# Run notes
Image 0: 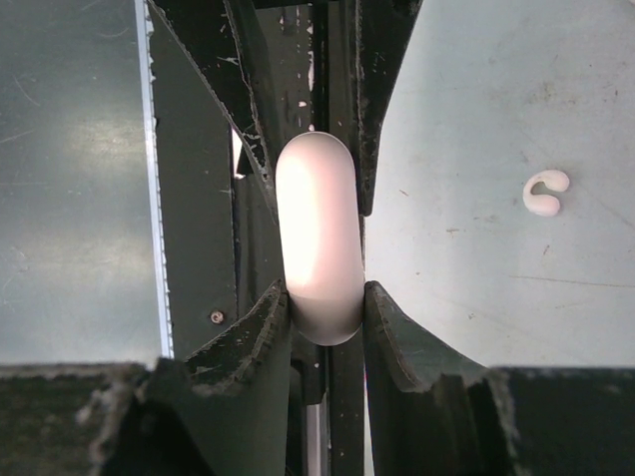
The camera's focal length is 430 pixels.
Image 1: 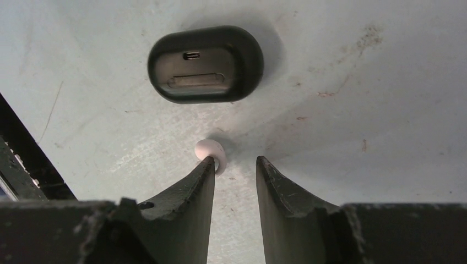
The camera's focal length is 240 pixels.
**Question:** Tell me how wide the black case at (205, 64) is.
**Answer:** Approx. 3.8 cm.

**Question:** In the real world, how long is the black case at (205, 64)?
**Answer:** Approx. 6.5 cm.

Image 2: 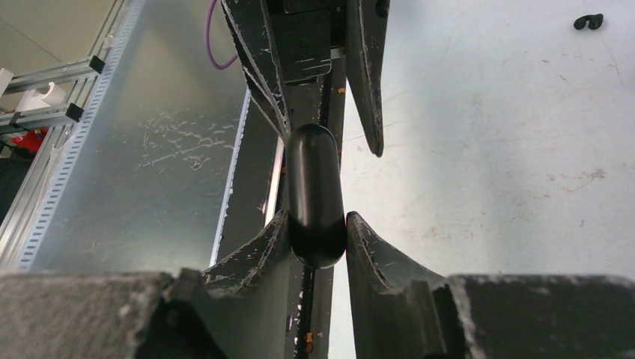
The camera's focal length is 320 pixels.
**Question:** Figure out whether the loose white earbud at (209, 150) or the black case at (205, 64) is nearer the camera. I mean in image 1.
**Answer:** The black case.

